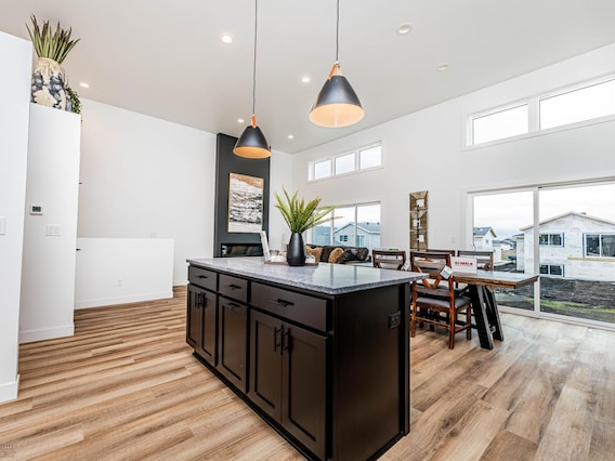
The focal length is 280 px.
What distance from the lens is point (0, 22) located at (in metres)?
3.27

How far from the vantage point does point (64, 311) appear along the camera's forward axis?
299 cm

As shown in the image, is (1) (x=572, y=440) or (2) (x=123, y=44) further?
(2) (x=123, y=44)

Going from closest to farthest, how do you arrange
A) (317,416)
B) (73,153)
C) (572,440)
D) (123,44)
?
(317,416), (572,440), (73,153), (123,44)

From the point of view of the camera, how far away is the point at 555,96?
4.28 m

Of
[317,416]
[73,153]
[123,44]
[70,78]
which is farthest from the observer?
[70,78]

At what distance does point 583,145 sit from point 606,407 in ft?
11.4

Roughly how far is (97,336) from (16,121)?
2.29 m

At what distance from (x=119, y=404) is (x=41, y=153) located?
2.66 m

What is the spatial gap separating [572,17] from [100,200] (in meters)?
7.47

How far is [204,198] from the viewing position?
22.3 feet

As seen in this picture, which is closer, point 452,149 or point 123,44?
point 123,44

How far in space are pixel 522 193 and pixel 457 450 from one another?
14.2ft

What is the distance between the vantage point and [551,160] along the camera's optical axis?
4189mm

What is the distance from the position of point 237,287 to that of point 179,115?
532 centimetres

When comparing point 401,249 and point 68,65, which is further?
point 401,249

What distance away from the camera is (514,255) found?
4650 mm

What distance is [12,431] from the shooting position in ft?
5.10

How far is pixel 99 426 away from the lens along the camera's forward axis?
1630mm

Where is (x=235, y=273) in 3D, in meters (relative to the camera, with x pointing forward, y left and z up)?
(1.94, 0.50, -0.29)

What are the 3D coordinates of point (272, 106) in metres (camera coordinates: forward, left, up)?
(5.47, 0.69, 2.39)

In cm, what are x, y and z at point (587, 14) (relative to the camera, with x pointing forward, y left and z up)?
(325, -307, 238)

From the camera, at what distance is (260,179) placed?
24.8 ft
